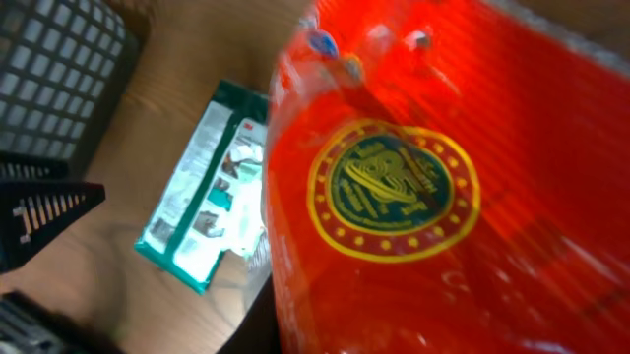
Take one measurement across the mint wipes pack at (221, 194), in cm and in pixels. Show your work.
Real size ≈ 28.0 cm
Edge pixels: (178, 278), (266, 109)
Apparent size = √((266 − 178)² + (278 − 109)²) = 191 px
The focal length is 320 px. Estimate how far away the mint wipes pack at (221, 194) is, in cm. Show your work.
Distance = focal length × real size ÷ apparent size = 320 × 28.0 ÷ 191 = 46.9 cm
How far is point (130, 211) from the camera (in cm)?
51.9
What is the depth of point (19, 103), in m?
0.408
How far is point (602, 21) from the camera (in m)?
0.380
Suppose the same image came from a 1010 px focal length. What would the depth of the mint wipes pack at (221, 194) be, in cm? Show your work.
Distance = focal length × real size ÷ apparent size = 1010 × 28.0 ÷ 191 = 148.1 cm
